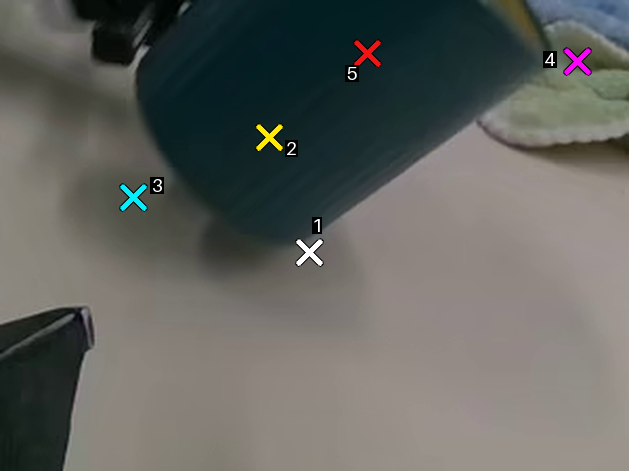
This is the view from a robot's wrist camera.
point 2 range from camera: 21.4 centimetres
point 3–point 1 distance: 6.1 centimetres
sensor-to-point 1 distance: 27.9 centimetres
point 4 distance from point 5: 38.8 centimetres
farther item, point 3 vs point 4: point 4
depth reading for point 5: 19.6 centimetres
